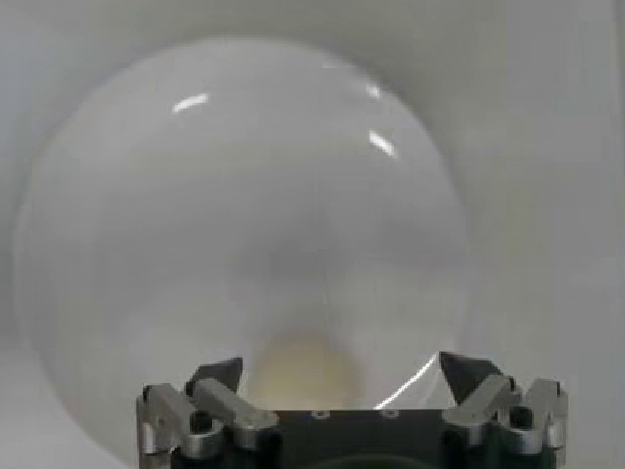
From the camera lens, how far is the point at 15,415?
0.315 m

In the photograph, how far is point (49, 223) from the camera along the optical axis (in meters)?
0.316

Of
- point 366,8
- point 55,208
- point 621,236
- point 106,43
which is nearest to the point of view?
point 55,208

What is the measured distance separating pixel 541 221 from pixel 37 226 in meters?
0.386

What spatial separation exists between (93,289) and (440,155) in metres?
0.270

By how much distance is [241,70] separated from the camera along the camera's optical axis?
348 mm

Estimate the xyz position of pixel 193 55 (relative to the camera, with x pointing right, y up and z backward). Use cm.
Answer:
(-8.0, 12.1, -33.5)

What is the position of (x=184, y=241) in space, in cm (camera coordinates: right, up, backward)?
(-9.0, -0.5, -34.4)

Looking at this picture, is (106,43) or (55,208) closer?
(55,208)

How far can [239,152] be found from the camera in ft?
1.164

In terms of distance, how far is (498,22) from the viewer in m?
0.415

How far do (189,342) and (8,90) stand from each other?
208mm

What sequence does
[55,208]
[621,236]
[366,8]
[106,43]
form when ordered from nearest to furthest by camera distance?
1. [55,208]
2. [106,43]
3. [366,8]
4. [621,236]

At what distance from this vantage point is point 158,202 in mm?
341

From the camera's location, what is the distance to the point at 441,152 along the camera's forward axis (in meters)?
0.396

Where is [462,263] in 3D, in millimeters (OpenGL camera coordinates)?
(119, -23, -384)

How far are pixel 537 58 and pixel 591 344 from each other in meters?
0.254

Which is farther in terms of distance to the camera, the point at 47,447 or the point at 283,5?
the point at 283,5

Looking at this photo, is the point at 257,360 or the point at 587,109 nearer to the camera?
the point at 257,360

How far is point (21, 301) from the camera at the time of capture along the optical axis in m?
0.310

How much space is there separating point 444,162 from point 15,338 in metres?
0.337

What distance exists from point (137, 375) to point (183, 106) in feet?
0.615

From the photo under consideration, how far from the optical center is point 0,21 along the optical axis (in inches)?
13.06
